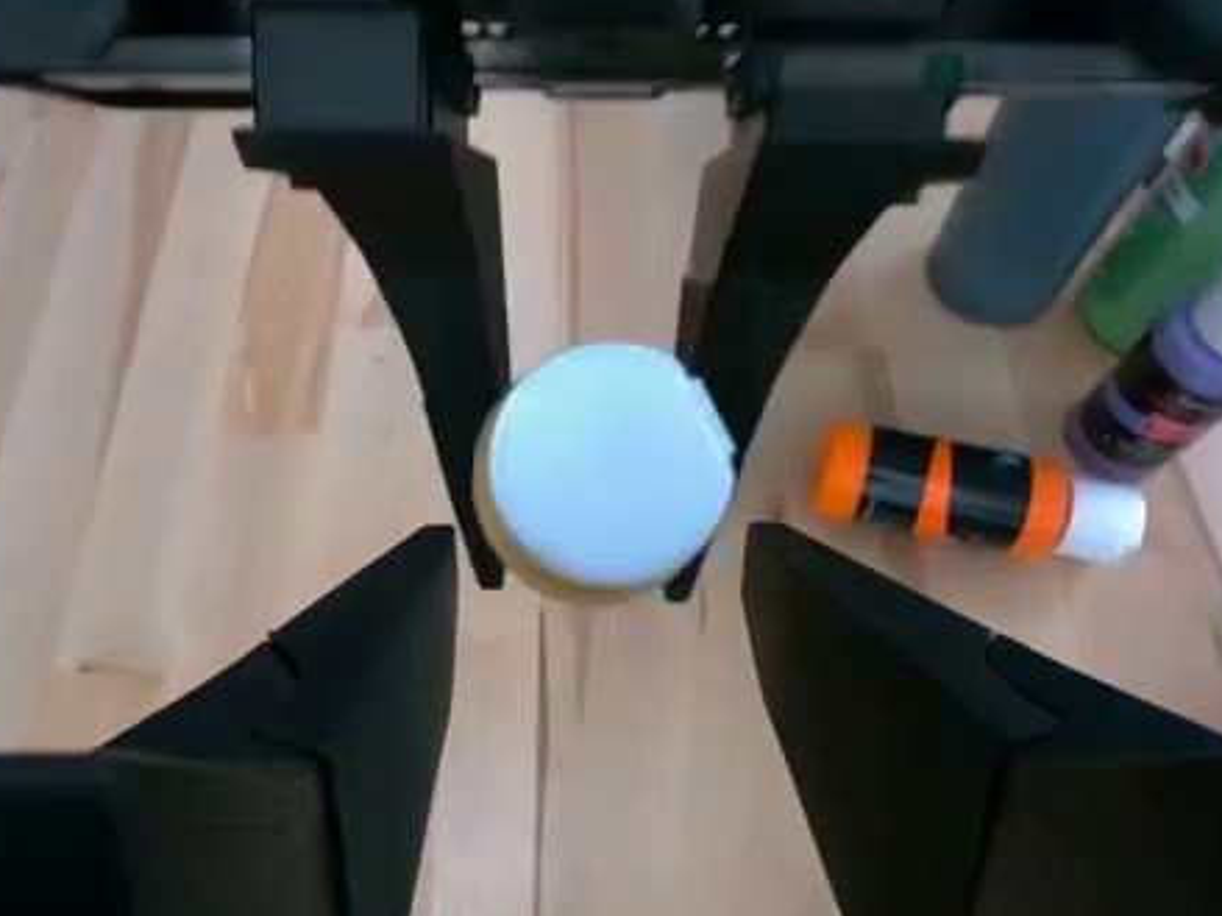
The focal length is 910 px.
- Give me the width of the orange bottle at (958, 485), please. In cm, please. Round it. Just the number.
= 3
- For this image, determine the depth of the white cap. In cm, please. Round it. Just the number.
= 10
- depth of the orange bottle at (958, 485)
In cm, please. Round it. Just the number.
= 29
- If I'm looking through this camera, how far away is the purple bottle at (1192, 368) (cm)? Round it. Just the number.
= 26
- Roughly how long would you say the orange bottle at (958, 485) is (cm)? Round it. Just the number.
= 10
